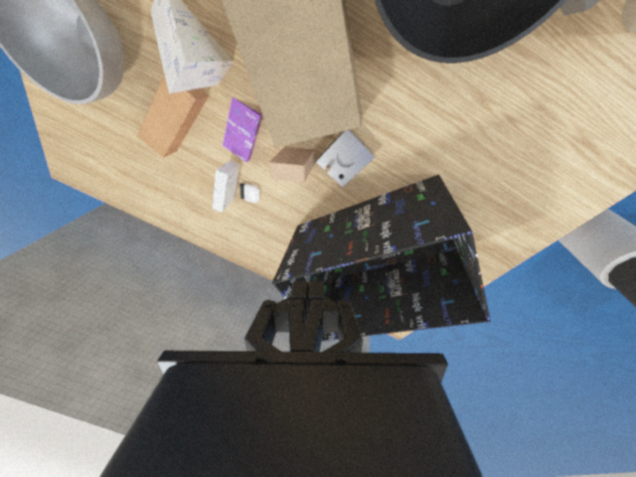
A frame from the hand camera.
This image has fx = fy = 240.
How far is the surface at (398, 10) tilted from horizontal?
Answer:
around 52°
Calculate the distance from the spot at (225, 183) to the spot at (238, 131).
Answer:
around 83 mm
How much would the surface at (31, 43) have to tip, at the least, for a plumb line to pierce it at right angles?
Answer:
around 72°
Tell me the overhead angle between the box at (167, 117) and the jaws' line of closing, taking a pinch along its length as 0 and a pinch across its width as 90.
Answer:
around 43°
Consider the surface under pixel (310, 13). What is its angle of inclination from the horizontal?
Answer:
around 0°
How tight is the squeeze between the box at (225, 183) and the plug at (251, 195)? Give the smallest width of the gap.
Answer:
around 8 mm
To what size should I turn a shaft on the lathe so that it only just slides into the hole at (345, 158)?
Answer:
around 29 mm
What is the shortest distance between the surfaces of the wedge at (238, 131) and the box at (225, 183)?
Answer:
around 17 mm
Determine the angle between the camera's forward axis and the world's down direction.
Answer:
around 38°
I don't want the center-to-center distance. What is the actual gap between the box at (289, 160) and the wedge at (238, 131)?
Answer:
around 46 mm
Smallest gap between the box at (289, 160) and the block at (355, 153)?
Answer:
around 6 mm
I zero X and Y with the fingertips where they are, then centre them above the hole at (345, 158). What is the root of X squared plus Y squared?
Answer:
around 6 mm
